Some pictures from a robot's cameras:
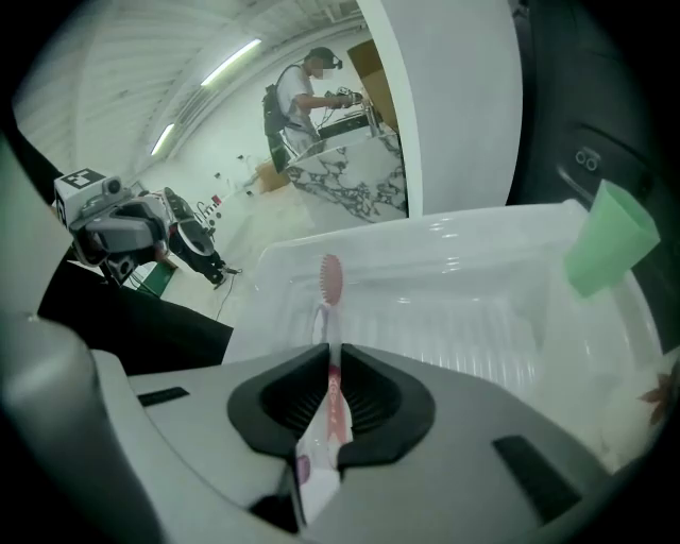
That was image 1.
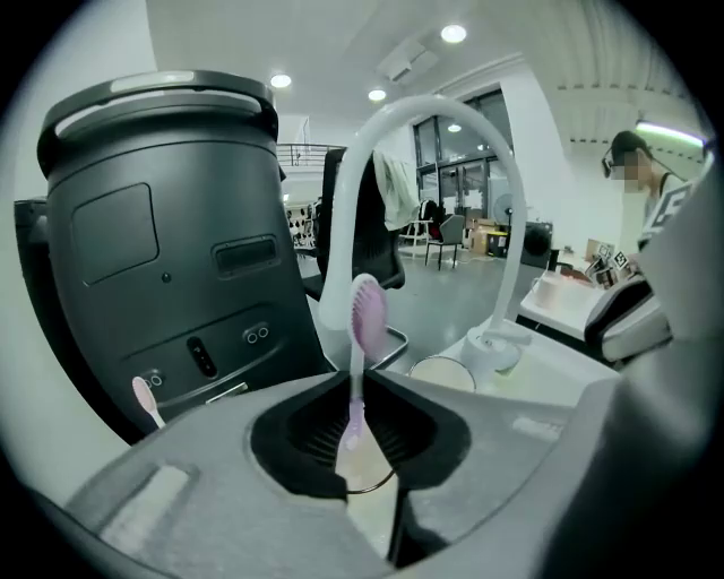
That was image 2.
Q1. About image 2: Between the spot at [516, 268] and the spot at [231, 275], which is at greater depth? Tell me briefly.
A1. Probably the spot at [231, 275].

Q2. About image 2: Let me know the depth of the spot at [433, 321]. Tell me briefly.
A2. I'd estimate 1.27 metres.

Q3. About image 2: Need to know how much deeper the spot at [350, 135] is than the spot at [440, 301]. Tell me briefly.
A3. Something like 2.86 metres.

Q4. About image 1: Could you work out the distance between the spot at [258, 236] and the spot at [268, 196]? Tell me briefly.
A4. Around 1.24 metres, point to point.

